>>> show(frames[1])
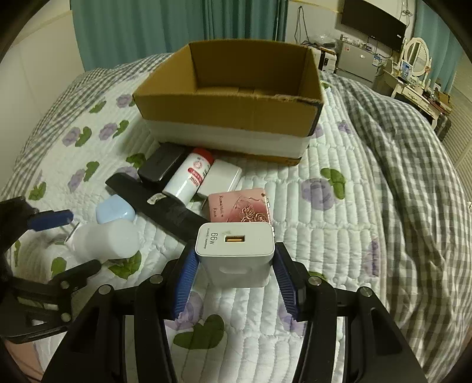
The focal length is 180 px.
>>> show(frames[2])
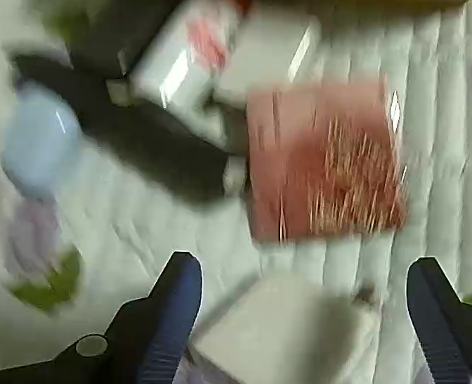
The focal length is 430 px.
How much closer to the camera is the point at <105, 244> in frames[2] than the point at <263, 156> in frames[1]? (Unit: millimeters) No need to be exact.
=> 41 millimeters
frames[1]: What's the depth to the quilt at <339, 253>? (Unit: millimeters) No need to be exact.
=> 162 millimeters
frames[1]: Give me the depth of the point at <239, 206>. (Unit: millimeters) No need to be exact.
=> 199 millimeters
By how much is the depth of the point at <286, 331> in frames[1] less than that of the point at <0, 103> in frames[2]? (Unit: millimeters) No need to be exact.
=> 94 millimeters
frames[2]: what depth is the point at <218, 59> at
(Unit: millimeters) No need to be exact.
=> 205 millimeters
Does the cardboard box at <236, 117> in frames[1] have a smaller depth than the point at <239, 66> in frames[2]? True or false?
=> true
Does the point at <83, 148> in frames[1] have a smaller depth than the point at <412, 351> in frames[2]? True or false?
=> false
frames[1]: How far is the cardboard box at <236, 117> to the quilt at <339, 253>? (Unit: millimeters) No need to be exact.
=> 177 millimeters
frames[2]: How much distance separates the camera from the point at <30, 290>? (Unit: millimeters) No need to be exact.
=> 186 millimeters
